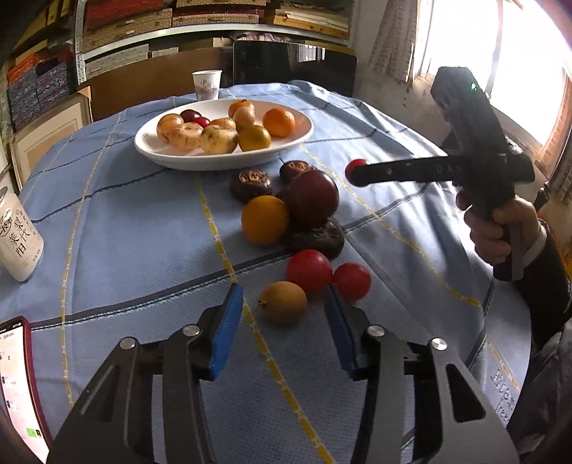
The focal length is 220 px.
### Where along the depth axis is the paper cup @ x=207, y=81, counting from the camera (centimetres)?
I'd say 39.4 cm.

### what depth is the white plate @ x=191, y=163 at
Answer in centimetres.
Maybe 19.6 cm.

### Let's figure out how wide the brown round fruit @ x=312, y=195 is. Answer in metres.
I'd put it at 0.038 m.

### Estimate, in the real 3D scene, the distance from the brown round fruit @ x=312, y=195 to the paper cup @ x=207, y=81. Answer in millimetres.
It's about 452 mm.

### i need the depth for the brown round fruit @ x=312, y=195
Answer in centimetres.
It's roughly 15.2 cm from the lens.

